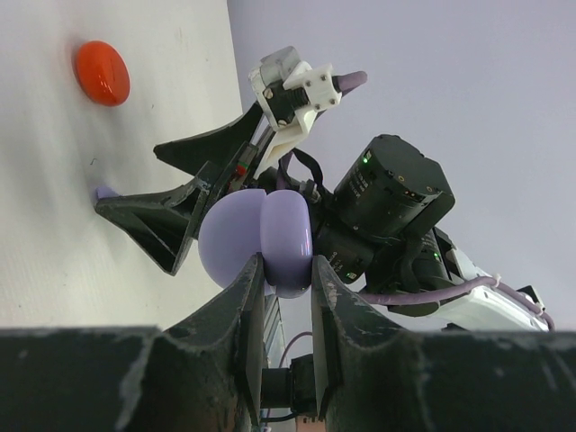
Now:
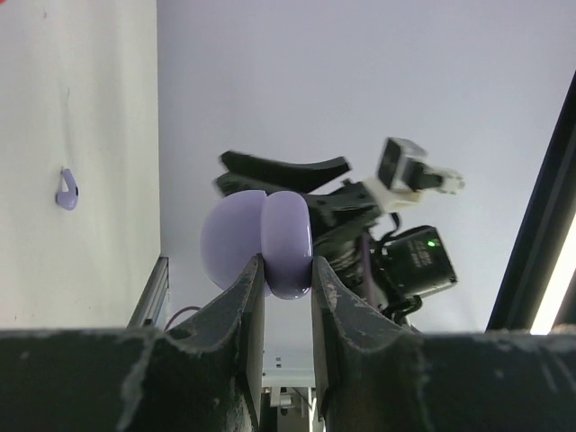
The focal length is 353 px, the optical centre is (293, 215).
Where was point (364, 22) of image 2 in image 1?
[417, 46]
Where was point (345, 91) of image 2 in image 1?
[412, 111]
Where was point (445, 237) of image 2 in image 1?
[567, 238]
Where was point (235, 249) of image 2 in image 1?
moved
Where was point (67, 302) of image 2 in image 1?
[183, 305]
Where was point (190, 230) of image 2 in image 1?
hidden
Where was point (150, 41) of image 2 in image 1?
[236, 112]
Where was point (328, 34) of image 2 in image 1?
[384, 66]
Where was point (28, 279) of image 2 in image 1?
[153, 279]
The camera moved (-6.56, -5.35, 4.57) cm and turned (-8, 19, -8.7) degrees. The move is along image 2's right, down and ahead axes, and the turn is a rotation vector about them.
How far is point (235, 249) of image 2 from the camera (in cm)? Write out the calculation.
Same point in image 1: it moved, so can't triangulate
Depth ≈ 15.5 cm
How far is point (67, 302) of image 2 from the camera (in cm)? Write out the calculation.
Same point in image 1: (183, 305)
Lens distortion: small
Without the rotation = (183, 305) rotated by (8, -19, 8.7) degrees = (27, 235)
Shift in y = 235 − 302 = -67 px
Pixels from centre = 235 − 215 = 20 px
Depth = (focal length × move down − pixels from centre × move ahead) / shift = (353 × (-5.35) − 20 × 4.57) / (-67) = (-1888.55 − 91.4) / (-67) = -1979.95 / (-67) = 29.6 cm
